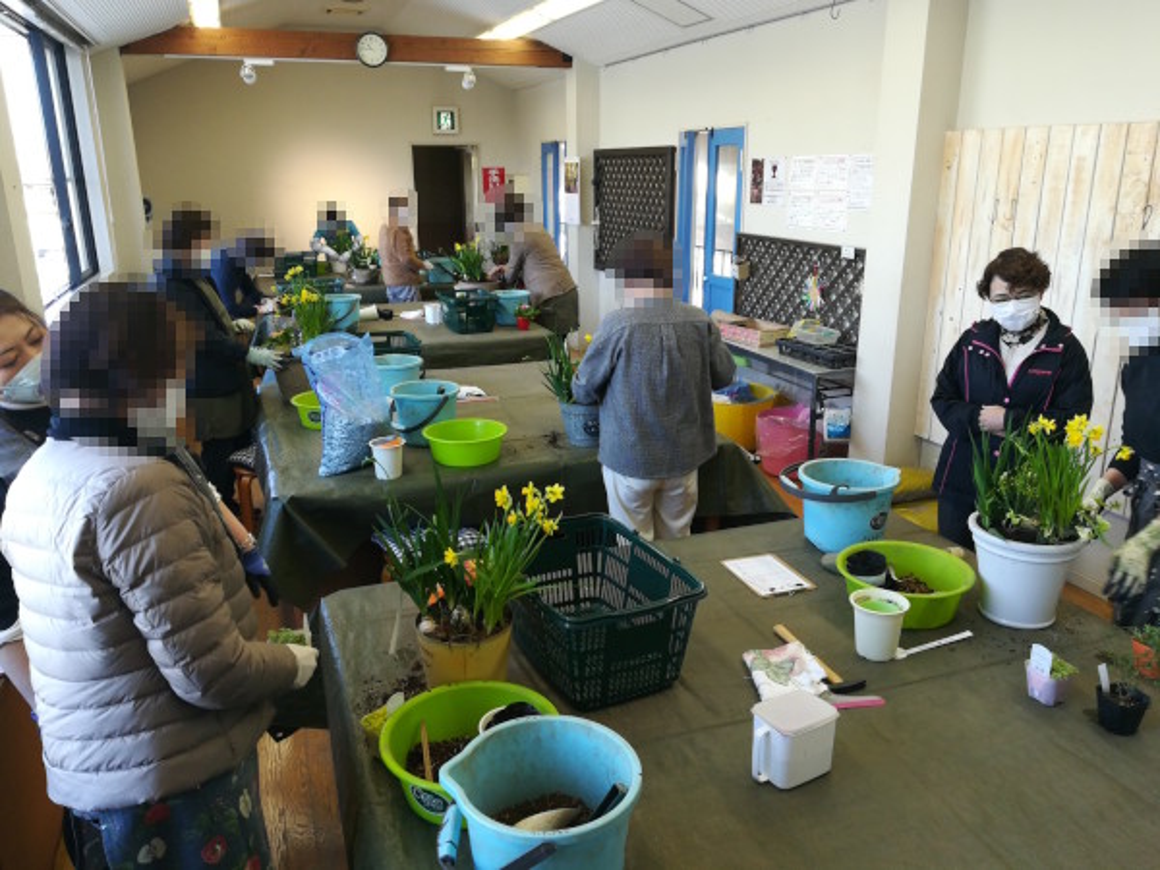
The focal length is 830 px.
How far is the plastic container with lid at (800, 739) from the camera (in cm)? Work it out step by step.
Edge pixels: (792, 690), (792, 789)
True span ≈ 14.6 cm
Span in the image = 789 - 690 = 99 px
Distance from the camera = focal length × true span / span in the image = 830 × 14.6 / 99 = 122.4 cm
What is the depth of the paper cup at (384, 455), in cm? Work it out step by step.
Edge pixels: (387, 435), (387, 481)
True span ≈ 14.1 cm
Span in the image = 481 - 435 = 46 px
Distance from the camera = focal length × true span / span in the image = 830 × 14.1 / 46 = 254.4 cm
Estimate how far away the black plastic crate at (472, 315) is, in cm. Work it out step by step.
Edge pixels: (441, 310), (496, 310)
True span ≈ 31.8 cm
Span in the image = 496 - 441 = 55 px
Distance from the camera = focal length × true span / span in the image = 830 × 31.8 / 55 = 479.9 cm
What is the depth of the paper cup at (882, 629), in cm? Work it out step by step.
Edge pixels: (878, 588), (878, 662)
True span ≈ 13.8 cm
Span in the image = 662 - 588 = 74 px
Distance from the camera = focal length × true span / span in the image = 830 × 13.8 / 74 = 154.8 cm
